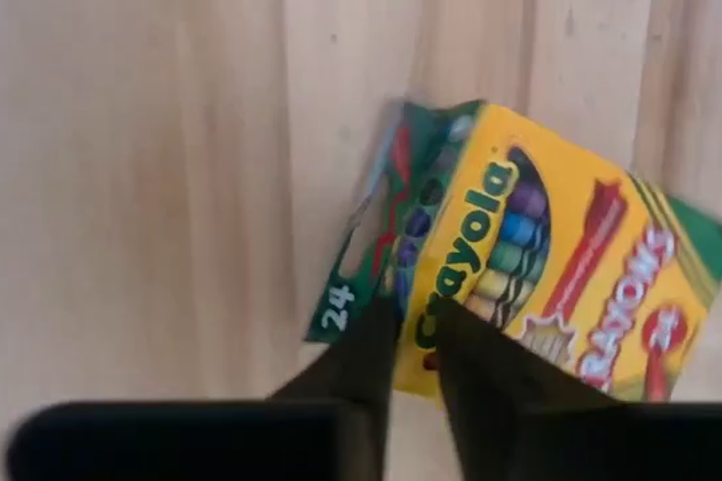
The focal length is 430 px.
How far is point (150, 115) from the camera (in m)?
0.095
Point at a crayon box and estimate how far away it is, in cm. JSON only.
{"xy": [530, 233], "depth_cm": 9.9}
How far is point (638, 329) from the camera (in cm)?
10.9
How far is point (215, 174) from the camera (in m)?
0.102
